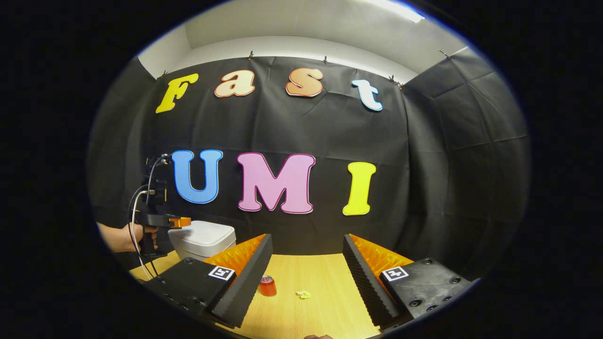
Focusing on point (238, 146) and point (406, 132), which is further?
point (406, 132)

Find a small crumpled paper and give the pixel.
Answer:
[303,294]

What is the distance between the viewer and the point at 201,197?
0.611 metres

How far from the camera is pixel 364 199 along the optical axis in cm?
69.9

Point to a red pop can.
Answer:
[267,286]

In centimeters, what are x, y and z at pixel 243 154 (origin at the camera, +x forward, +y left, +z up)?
(63.0, 26.2, 9.7)

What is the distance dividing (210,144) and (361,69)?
3.707ft

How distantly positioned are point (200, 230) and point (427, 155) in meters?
1.129

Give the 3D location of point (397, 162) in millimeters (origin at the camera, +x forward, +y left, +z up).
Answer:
(734, -537, 69)

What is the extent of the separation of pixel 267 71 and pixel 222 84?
0.280 metres

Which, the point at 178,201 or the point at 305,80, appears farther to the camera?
the point at 305,80

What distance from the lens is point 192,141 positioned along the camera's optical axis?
1.946 ft

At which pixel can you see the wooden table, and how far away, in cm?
(325,275), 54.9 cm

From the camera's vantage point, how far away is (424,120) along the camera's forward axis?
664mm

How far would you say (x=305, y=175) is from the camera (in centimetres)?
65.4

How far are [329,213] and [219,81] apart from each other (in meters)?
1.027

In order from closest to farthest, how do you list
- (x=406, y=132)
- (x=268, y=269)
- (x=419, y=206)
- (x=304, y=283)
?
1. (x=304, y=283)
2. (x=268, y=269)
3. (x=419, y=206)
4. (x=406, y=132)

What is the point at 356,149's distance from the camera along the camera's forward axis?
0.692 m

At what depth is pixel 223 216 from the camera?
637 millimetres

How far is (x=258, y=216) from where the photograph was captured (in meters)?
0.658
